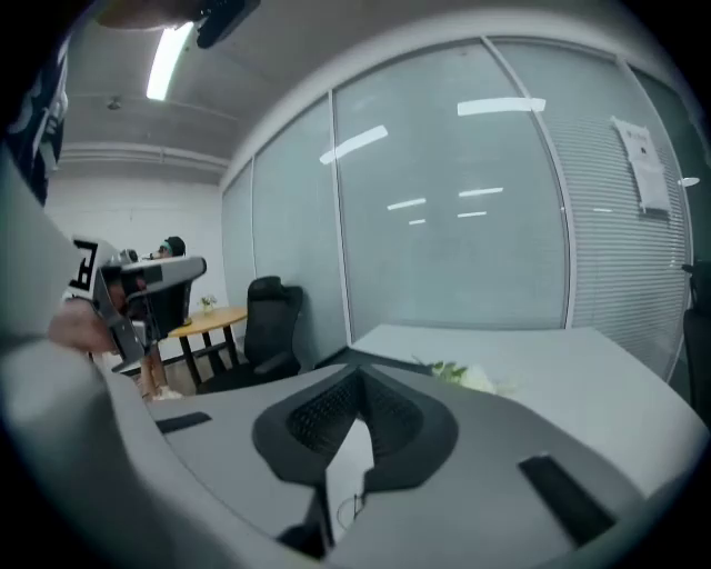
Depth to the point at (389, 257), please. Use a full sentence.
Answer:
From where the picture was taken, the point at (389, 257) is about 81.7 centimeters away.
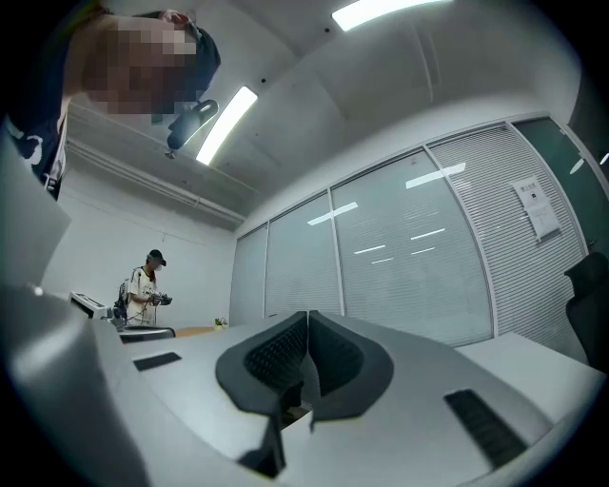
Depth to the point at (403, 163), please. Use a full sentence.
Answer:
From where the picture was taken, the point at (403, 163) is about 110.5 centimeters away.
